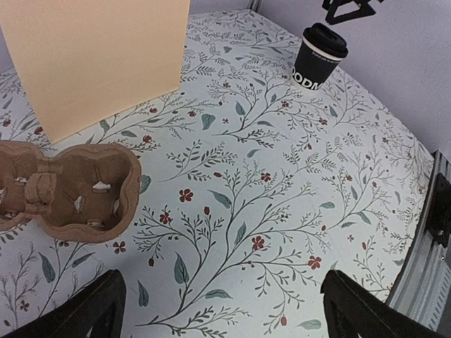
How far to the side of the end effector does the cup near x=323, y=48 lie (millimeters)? Right 165 mm
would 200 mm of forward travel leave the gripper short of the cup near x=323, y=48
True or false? True
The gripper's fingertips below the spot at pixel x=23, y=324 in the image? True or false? False
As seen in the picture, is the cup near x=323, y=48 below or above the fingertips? Above
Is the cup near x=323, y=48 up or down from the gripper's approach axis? Up
